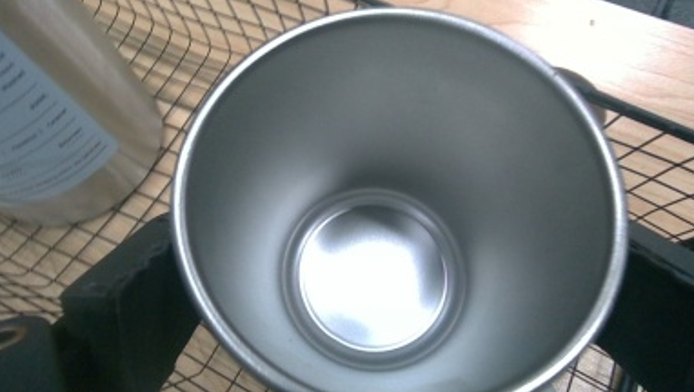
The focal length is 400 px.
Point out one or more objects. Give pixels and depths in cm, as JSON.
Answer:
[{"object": "steel cup", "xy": [393, 218], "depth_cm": 12.8}]

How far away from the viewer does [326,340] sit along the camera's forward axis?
11.1cm

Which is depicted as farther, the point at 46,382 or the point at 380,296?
the point at 380,296

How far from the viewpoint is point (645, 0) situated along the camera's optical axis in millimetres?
1100

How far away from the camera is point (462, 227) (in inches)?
4.39

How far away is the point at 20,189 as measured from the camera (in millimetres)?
147

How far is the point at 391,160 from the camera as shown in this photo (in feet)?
0.364

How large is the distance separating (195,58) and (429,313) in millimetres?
186

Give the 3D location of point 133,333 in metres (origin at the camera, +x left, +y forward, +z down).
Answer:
(0.034, 0.062, 0.022)

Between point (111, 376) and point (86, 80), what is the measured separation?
0.120 metres

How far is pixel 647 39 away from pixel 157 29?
0.277m

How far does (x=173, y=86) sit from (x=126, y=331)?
0.595 ft

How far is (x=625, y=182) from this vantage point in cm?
18.8

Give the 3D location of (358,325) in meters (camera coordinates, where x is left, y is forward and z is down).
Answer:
(-0.003, 0.116, 0.038)

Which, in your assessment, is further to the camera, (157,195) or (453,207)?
(157,195)

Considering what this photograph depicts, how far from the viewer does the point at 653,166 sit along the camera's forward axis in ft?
0.620

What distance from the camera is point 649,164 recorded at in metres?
0.190
